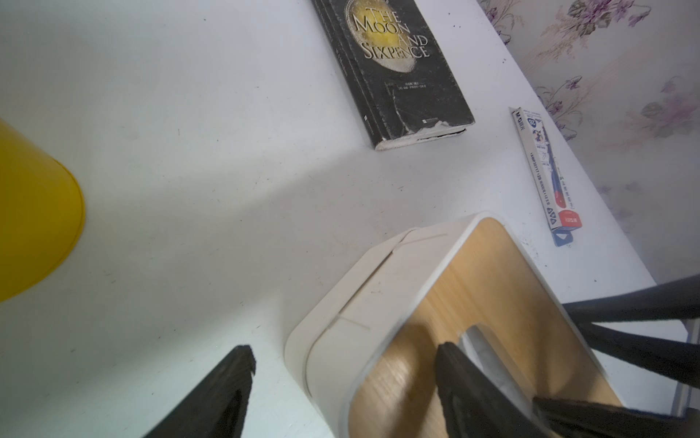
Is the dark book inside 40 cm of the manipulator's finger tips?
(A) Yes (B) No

(A)

